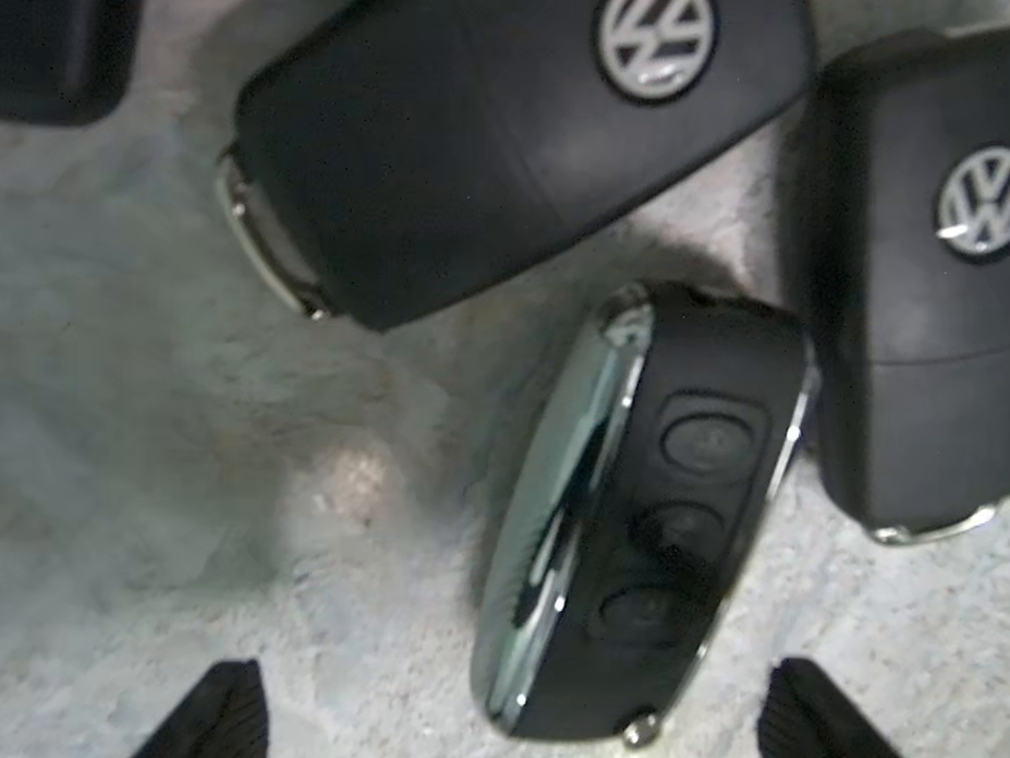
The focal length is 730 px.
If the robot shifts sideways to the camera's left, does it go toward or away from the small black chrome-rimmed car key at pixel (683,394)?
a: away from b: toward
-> a
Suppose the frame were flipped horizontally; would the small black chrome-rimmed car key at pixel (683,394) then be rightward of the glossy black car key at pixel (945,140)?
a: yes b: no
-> a
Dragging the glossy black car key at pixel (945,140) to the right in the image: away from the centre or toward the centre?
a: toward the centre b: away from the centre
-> b
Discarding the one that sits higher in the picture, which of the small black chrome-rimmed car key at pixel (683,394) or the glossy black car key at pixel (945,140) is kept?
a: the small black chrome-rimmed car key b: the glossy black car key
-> a
